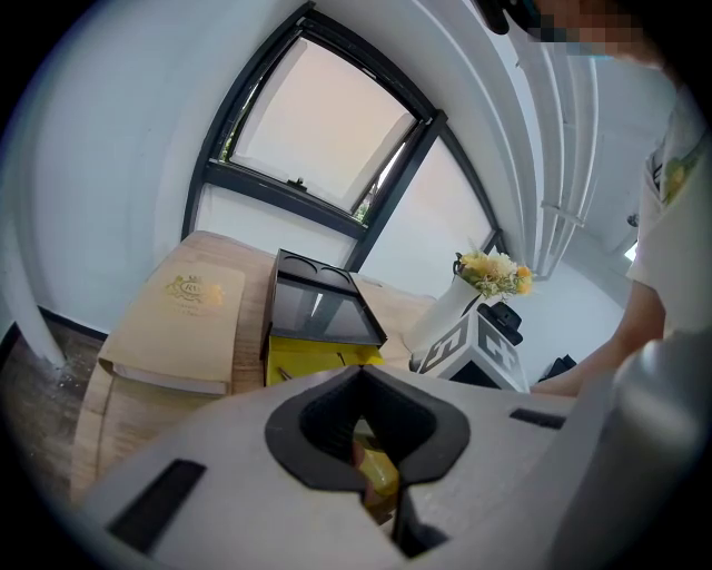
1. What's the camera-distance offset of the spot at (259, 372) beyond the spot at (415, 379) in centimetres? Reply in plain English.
I'd say 12.6 cm.
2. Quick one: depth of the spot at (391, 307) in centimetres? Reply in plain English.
It's about 63.8 cm away.
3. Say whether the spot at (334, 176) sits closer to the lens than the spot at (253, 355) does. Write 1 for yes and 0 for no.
0
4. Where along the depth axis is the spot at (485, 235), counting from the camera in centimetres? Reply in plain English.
175.3 cm or so.
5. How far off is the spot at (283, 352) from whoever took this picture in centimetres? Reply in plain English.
24.4 cm.
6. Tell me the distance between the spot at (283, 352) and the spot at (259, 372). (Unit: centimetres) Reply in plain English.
They're about 4.8 cm apart.
